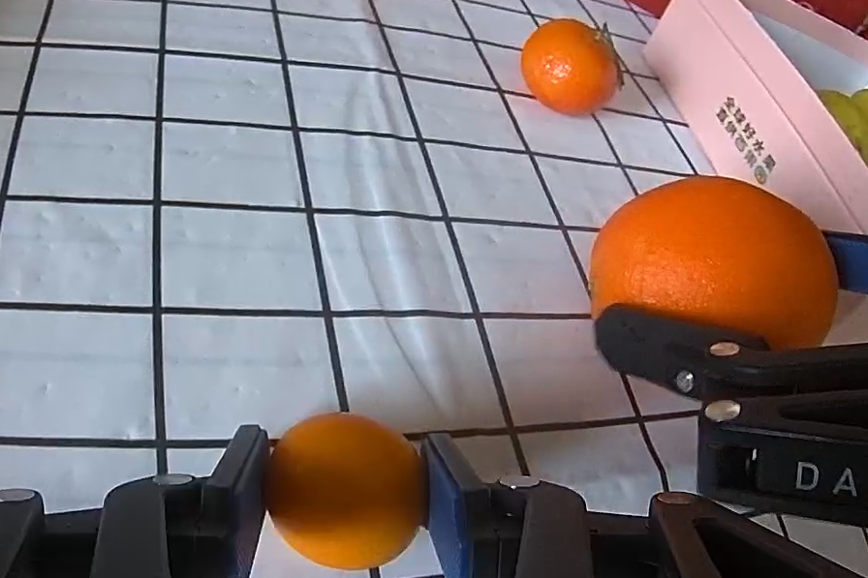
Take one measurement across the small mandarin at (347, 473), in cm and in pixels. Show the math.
True size ≈ 3.2 cm
Edge pixels: (347, 413), (347, 570)
Apparent size = 570 − 413 = 157 px
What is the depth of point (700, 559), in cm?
7.5
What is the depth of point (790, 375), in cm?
12.9
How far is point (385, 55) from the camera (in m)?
0.298
